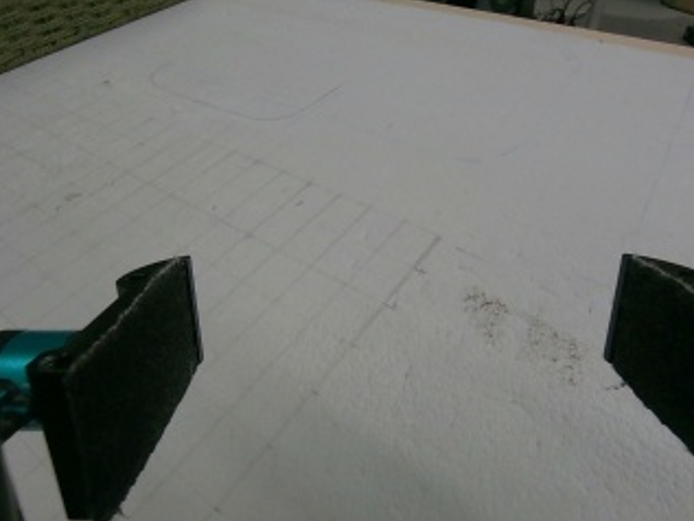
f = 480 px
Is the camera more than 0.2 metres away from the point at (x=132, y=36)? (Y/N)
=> Y
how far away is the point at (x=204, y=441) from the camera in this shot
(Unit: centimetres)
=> Roughly 16.1 centimetres.
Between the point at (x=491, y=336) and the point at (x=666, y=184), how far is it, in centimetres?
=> roughly 13.9 centimetres
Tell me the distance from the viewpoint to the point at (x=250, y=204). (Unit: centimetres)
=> The point at (x=250, y=204) sits about 24.7 centimetres away.
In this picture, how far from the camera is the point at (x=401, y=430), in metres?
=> Somewhere near 0.159 metres.
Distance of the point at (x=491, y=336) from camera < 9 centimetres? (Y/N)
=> N
